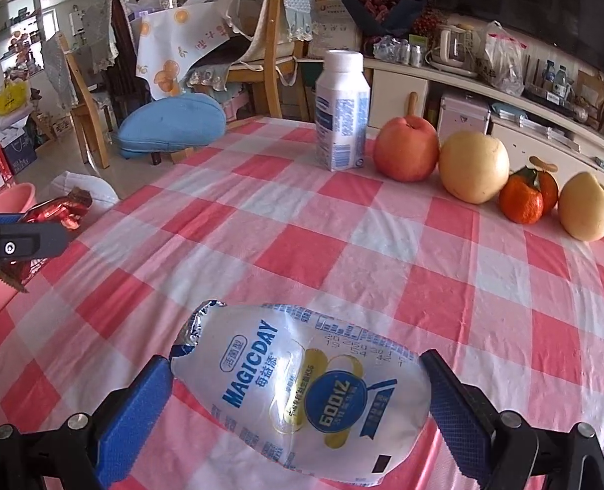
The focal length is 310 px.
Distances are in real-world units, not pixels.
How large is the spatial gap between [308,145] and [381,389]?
0.367m

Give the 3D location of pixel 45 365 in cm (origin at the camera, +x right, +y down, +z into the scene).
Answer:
(-19.9, 8.8, 15.9)

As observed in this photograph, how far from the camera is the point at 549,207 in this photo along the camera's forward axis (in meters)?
0.274

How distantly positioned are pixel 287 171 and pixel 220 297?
187 millimetres

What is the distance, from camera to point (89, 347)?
17.5 centimetres

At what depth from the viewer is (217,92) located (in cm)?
143.5

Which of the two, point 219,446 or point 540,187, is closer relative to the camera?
point 219,446

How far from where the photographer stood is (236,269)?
23.2 centimetres

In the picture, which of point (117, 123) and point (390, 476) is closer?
point (390, 476)

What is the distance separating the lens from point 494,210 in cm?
29.0

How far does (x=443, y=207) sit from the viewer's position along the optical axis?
292 mm

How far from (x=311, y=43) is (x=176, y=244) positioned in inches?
59.25

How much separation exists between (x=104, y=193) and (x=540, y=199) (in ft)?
1.694

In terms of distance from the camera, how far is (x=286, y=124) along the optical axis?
478 mm

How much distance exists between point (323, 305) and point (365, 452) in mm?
129

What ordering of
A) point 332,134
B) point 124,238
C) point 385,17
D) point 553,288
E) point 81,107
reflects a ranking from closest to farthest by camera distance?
point 553,288
point 124,238
point 332,134
point 385,17
point 81,107

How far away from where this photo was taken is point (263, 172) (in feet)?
1.135

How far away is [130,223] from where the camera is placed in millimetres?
284

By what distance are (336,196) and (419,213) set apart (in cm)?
8.4

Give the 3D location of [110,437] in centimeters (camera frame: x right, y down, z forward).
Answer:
(-5.1, 5.0, 5.7)

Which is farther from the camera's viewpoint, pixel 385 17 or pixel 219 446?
pixel 385 17

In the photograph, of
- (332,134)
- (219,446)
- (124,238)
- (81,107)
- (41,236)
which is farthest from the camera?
(81,107)

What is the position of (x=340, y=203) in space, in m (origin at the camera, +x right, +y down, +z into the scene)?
(0.037, -0.041, 0.295)
